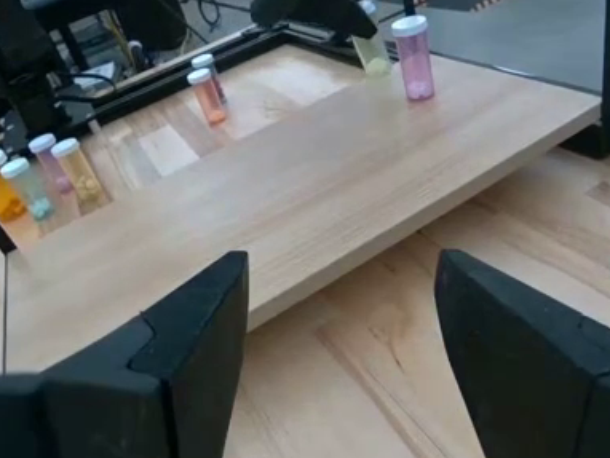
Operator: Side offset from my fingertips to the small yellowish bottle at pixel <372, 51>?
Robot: Right by 5.1 cm
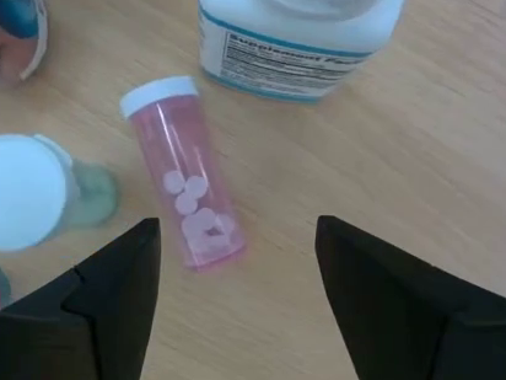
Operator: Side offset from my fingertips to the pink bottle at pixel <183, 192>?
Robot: Left by 1.6 cm
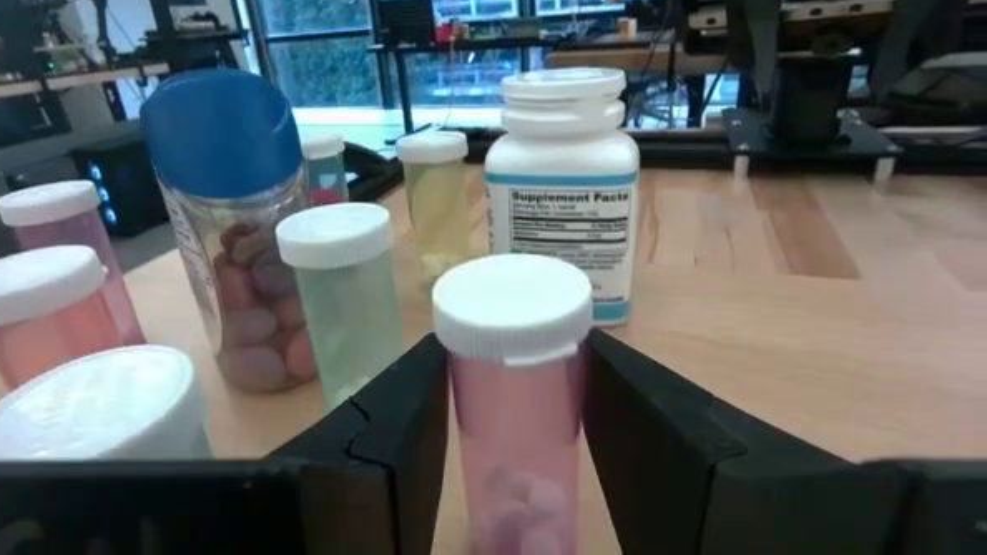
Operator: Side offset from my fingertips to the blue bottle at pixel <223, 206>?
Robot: Left by 7.1 cm
